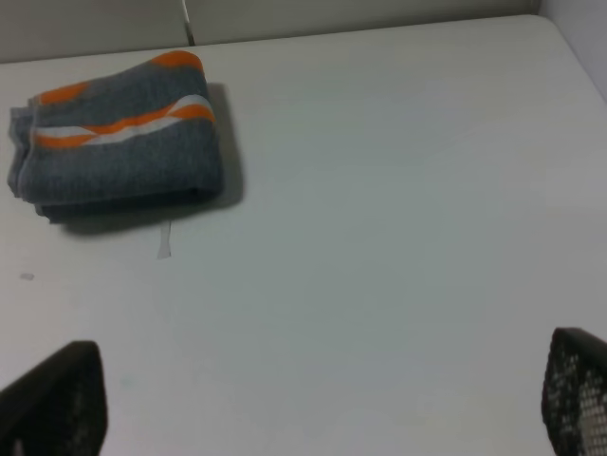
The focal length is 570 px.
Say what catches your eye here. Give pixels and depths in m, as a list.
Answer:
- towel (119,142): 0.501 m

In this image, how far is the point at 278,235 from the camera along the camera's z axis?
1.534 ft

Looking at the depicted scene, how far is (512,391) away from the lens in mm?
368

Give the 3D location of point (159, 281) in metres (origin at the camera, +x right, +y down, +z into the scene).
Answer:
(-0.111, 0.039, 0.446)

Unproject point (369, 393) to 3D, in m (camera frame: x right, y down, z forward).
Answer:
(0.044, 0.105, 0.373)

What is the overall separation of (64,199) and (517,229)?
1.178 ft

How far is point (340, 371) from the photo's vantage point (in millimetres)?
385

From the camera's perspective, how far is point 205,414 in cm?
37.2

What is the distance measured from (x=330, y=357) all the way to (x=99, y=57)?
1.537ft

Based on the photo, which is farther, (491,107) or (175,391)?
(491,107)

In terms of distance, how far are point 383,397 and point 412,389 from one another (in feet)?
0.063

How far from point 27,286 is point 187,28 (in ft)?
1.155

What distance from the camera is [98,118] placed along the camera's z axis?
0.531 m

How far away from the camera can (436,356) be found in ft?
1.270

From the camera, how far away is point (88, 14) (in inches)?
25.09

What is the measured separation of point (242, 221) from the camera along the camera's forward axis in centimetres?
48.1

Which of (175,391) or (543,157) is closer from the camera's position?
(175,391)

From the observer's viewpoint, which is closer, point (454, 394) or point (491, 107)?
point (454, 394)
